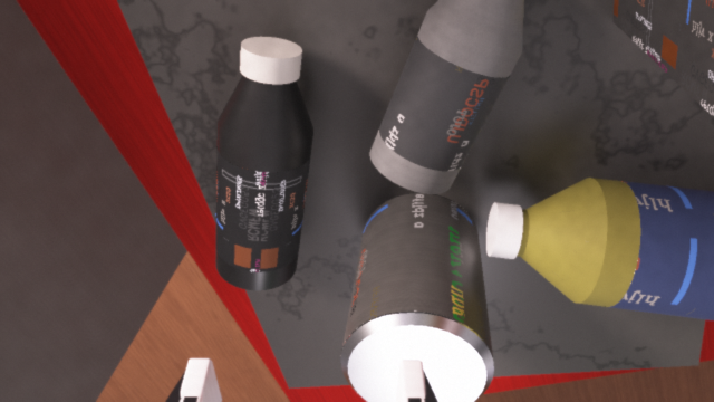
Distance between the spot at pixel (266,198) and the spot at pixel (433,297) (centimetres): 10.2 centimetres
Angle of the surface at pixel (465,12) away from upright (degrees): 50 degrees
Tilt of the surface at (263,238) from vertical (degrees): 71 degrees
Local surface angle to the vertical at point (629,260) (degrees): 68 degrees
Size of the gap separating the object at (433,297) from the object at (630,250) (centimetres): 0.5 centimetres
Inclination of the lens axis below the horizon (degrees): 56 degrees
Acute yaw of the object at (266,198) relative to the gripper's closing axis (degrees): 82 degrees
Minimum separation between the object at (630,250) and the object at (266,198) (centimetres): 10.5 centimetres
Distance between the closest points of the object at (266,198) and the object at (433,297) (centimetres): 3.7 centimetres
